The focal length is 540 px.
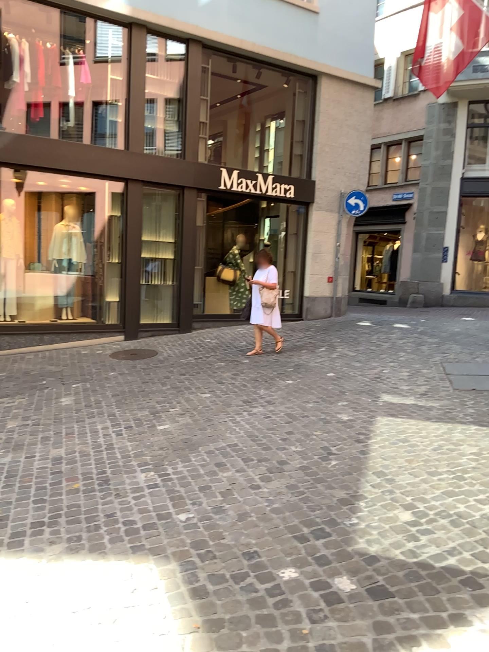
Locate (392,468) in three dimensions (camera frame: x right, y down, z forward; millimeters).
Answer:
(980, 965, 3613)

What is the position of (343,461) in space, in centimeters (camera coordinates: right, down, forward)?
(69, 96, 381)

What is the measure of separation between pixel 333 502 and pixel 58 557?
154cm

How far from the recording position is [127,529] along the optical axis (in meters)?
2.97

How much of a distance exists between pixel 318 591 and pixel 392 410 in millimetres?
2789

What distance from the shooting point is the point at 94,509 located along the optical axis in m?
3.23

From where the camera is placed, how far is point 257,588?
241 cm

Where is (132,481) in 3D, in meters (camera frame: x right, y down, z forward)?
(-0.76, 1.05, 3.62)

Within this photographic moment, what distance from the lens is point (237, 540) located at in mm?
2824

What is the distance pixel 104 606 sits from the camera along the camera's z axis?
2328 millimetres

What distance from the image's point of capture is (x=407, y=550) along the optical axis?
8.67 ft

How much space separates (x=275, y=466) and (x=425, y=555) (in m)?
1.37

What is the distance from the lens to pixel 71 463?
399cm

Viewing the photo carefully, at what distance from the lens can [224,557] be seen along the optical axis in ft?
8.75

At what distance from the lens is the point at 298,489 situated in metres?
3.39
